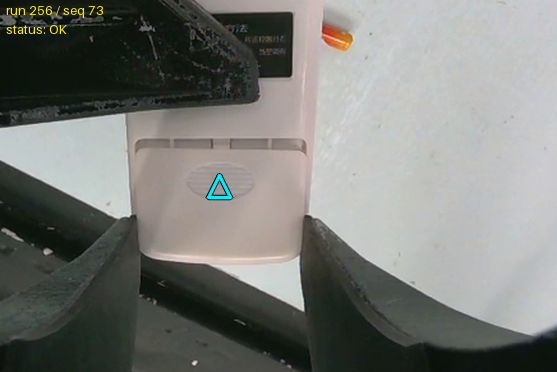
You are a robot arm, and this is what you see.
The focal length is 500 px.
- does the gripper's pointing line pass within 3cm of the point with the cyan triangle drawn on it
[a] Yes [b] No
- [a] Yes
